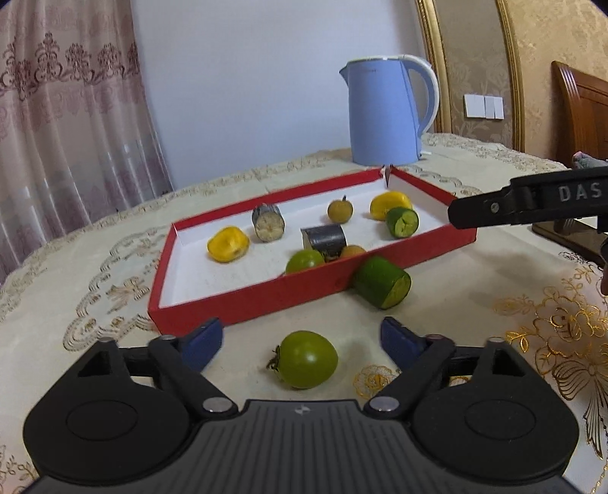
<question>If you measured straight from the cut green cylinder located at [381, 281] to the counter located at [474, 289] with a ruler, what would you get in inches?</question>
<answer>3.4 in.</answer>
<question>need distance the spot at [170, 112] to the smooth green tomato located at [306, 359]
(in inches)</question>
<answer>54.1 in.</answer>
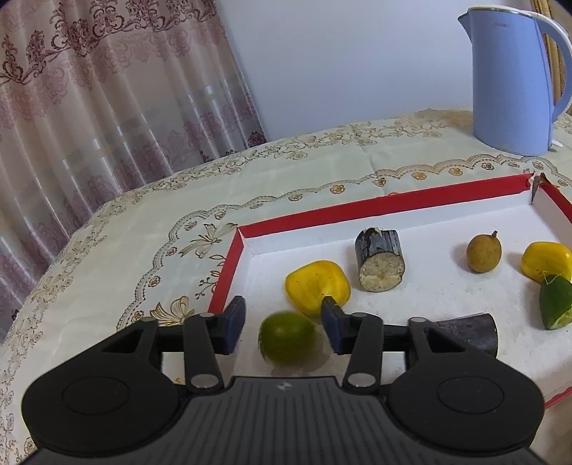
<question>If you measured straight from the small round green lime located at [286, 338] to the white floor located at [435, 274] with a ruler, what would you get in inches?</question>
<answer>4.9 in.</answer>
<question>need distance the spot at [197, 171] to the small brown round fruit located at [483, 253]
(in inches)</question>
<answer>21.2 in.</answer>
